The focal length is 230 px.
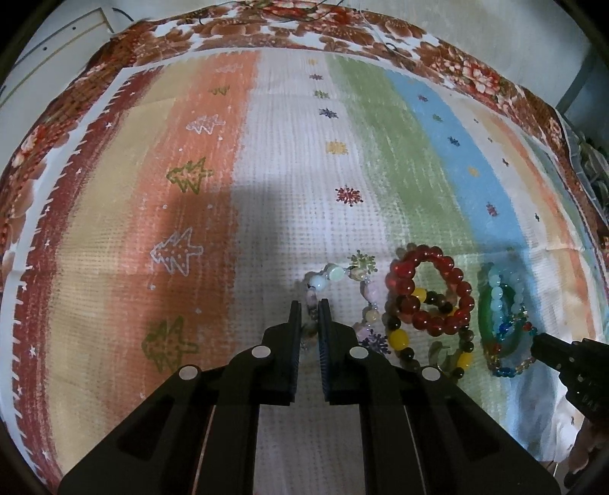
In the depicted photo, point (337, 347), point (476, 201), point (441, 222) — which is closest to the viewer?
point (337, 347)

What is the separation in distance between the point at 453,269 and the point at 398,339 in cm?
7.9

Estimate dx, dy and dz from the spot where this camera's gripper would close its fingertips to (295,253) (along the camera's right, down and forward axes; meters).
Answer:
(-0.009, -0.033, 0.026)

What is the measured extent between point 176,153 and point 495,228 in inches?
13.46

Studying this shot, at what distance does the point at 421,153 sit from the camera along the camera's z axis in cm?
23.1

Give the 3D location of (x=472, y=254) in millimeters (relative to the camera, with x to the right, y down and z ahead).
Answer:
(155, 3, 182)

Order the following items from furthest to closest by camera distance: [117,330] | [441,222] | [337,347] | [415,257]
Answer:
[441,222]
[415,257]
[117,330]
[337,347]

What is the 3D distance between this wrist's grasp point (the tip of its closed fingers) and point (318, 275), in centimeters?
2.8

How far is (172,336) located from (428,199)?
0.24 m

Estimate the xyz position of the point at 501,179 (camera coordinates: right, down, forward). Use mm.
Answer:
(290, -108, 251)

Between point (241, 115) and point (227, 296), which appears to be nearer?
point (227, 296)

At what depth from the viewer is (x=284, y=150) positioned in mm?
195

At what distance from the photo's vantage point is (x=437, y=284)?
162 millimetres

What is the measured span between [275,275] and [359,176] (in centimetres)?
11.6

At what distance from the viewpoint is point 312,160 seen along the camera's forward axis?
195 millimetres

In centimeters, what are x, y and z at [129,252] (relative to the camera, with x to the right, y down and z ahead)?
(-13.2, 0.1, 13.6)

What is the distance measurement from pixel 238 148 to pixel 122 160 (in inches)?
5.12

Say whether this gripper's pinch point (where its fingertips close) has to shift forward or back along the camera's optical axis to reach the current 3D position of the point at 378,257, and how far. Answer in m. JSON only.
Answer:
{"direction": "forward", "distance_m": 0.034}

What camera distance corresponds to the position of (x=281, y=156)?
0.19 metres

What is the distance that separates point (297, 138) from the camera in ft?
0.67

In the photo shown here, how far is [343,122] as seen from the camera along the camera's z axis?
0.23 metres

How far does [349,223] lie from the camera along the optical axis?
0.17 meters

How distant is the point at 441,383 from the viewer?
0.179ft

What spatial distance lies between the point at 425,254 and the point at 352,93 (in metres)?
0.24

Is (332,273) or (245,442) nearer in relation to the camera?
(245,442)

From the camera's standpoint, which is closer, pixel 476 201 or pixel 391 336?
pixel 391 336

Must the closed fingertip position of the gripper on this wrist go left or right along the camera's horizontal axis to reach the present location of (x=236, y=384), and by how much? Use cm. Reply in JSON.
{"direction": "left", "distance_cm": 2.1}
